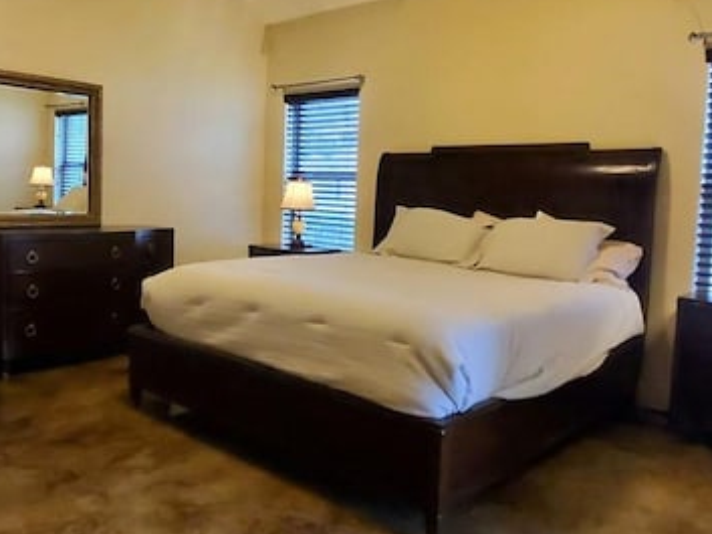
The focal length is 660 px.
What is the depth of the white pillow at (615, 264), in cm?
345.5
